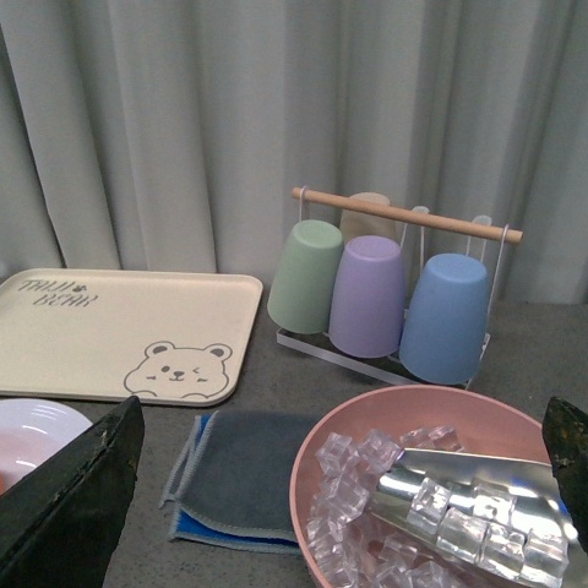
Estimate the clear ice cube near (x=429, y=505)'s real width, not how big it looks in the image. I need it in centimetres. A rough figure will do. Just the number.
2
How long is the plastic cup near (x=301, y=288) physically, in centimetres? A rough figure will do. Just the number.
12
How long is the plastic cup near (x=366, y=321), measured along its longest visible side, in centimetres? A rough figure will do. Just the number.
12
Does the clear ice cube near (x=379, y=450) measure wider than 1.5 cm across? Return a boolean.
True
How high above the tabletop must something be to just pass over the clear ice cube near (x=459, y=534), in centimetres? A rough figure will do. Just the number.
9
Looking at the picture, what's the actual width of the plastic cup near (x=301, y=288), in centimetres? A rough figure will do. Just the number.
6
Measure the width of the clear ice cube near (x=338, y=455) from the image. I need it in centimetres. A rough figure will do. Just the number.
3
